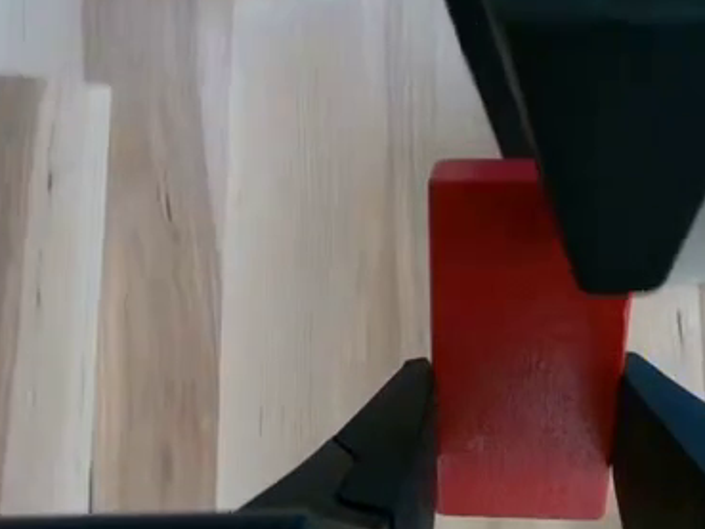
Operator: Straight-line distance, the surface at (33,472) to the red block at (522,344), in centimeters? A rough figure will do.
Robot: 21 cm
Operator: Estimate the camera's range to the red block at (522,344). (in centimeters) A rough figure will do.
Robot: 9 cm
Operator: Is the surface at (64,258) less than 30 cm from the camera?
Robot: yes
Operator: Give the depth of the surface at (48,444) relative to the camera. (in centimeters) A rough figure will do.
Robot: 24 cm
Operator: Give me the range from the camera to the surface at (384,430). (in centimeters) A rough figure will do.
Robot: 8 cm
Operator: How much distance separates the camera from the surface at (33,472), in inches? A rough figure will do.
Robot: 9 in
